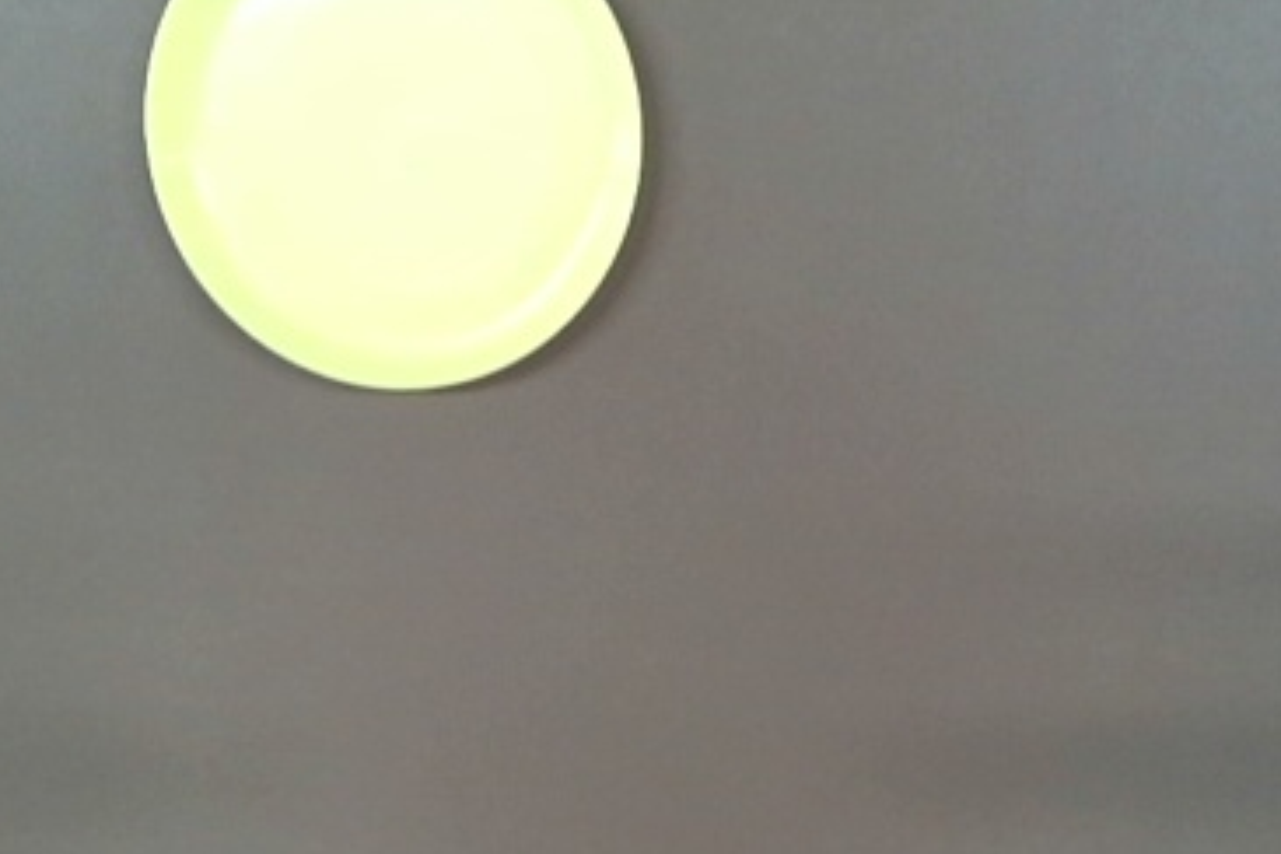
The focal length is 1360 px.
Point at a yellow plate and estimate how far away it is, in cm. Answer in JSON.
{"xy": [393, 82], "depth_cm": 50.9}
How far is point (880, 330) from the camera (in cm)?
53.7
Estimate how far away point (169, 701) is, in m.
0.59
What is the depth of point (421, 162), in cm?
51.7
